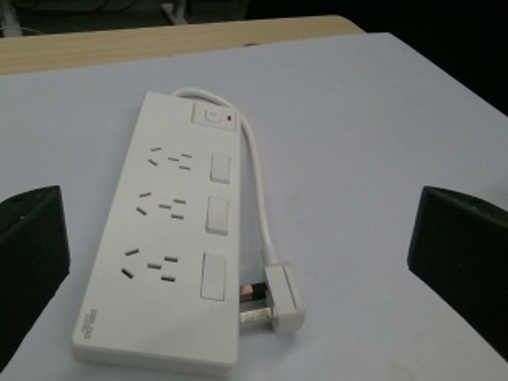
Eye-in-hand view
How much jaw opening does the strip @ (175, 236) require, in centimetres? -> The strip @ (175, 236) measures 11.5 cm across.
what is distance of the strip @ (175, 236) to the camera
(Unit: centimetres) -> The strip @ (175, 236) appears at a camera distance of 22.0 cm.
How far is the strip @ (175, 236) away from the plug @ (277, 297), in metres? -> The strip @ (175, 236) and the plug @ (277, 297) sit about 0.071 m from each other.
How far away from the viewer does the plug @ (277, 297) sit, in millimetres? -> The plug @ (277, 297) lies at roughly 199 mm from the camera.
